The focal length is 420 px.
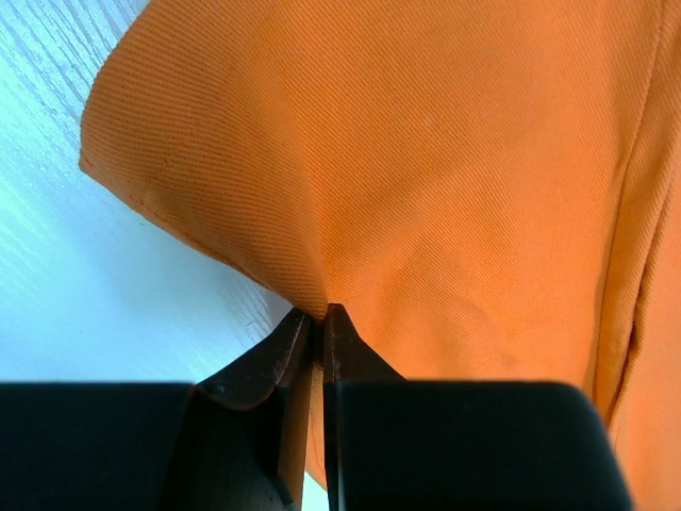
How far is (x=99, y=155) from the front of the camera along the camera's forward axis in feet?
0.422

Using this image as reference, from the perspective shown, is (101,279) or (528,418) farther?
(101,279)

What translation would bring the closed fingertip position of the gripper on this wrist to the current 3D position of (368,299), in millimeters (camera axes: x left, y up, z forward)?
(-20, 0, 35)

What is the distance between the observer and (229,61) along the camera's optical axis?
0.411 ft

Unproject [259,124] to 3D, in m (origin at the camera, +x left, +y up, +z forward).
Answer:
(0.025, 0.045, 0.135)

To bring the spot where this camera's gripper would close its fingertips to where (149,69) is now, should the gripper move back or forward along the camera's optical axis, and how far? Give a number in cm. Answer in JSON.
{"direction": "back", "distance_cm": 3.0}

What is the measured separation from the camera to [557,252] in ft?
0.664

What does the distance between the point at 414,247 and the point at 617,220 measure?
0.355 feet

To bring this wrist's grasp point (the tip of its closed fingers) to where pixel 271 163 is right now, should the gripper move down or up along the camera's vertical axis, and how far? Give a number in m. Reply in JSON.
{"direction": "up", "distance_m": 0.050}

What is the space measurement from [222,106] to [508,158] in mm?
114

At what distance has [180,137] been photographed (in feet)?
0.419

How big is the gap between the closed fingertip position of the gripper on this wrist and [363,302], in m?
0.038

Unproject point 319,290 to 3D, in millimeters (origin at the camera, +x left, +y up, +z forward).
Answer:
(6, -10, 145)

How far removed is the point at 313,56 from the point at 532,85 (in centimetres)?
8.7

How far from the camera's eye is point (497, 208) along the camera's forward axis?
7.07 inches

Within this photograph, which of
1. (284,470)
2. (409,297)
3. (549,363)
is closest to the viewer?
(284,470)

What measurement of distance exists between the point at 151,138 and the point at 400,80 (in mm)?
86

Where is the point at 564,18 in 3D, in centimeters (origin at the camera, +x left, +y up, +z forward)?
(-8.4, 9.0, 15.2)

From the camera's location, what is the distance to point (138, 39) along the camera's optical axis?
0.116 meters

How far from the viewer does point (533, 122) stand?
0.549ft

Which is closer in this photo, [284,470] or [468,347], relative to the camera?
[284,470]

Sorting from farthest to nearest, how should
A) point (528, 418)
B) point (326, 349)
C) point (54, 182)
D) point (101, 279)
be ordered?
1. point (101, 279)
2. point (54, 182)
3. point (326, 349)
4. point (528, 418)

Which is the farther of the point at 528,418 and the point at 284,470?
the point at 284,470

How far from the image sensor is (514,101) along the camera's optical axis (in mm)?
160

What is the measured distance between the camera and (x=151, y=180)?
0.434 feet

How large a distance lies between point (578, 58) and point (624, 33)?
0.020m

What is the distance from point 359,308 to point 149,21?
127 millimetres
